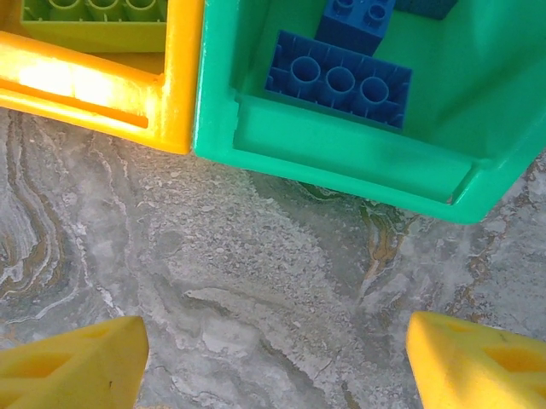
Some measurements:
(1) what depth is the green bin at (341, 162) at
A rough figure will do.
Solution: About 13 centimeters.
(2) Pixel (412, 100) — depth? A rough figure will do.
Solution: Approximately 17 centimeters.
(3) Please determine whether pixel (398, 69) is closer to the camera than pixel (56, 92).
Solution: No.
(4) How far from the camera would you say pixel (385, 221) is? A rough figure will do.
Solution: Depth: 16 centimeters.
(5) Pixel (22, 130) is how far from the camera? A rough figure will do.
Solution: I'd estimate 16 centimeters.
(6) Say the depth of pixel (214, 262). A rough figure will do.
Solution: 15 centimeters from the camera.
(7) What's the camera depth reading for pixel (385, 333)? A rough figure will do.
Solution: Close to 15 centimeters.
